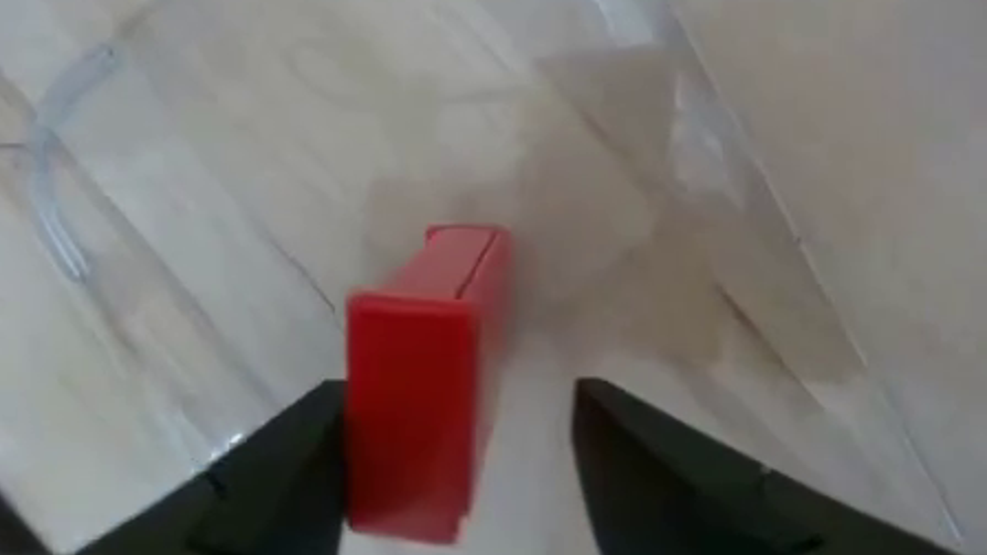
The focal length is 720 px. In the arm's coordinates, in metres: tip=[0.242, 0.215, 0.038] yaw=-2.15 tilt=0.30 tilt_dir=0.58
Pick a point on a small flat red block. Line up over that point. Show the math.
Small flat red block: at (421, 379)
Where the gripper would land: (471, 410)
Error right in the picture ≈ -0.004 m
Error up in the picture ≈ 0.011 m
Picture right, in the arm's axes = (cos(yaw), sin(yaw)) = (cos(-2.15), sin(-2.15)) = (-0.547, -0.837)
Picture up, in the arm's axes = (-sin(yaw), cos(yaw)) = (0.837, -0.547)
Move = error right · picture right + error up · picture up = -0.004 · (-0.547, -0.837) + 0.011 · (0.837, -0.547) = (0.011, -0.003) m
New position = tip + move = (0.242, 0.215) + (0.011, -0.003) = (0.253, 0.212) m
Length of the move = √(0.011² + (-0.003)²) = 0.011 m
Already lined up (within 0.02 m)? 0.011 < 0.02, so yes
